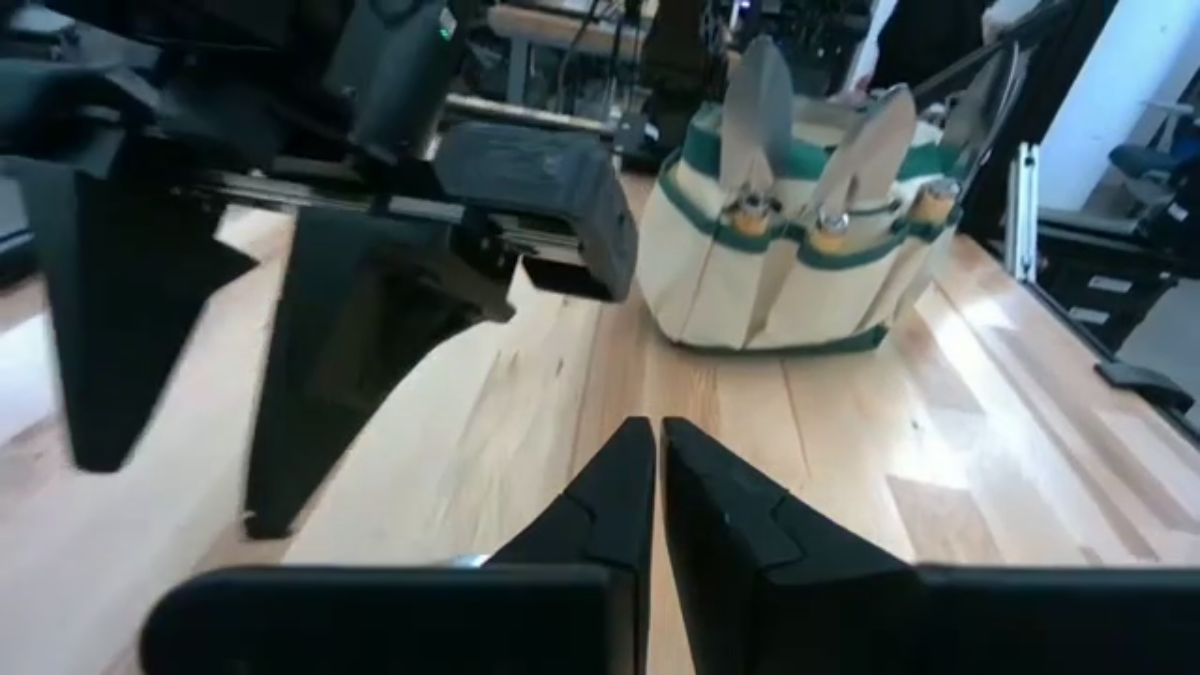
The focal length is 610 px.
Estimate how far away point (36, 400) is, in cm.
28.5
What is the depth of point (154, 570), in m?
0.22
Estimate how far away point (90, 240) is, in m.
0.13
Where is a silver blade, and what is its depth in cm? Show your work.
Location: (756, 119)
Endpoints: (752, 189), (760, 36)
Apparent size = √((760 - 752)² + (189 - 36)²) = 153 px
Actual size ≈ 7.3 cm
Depth = focal length · actual size / apparent size = 610 · 7.3 / 153 = 29.1 cm
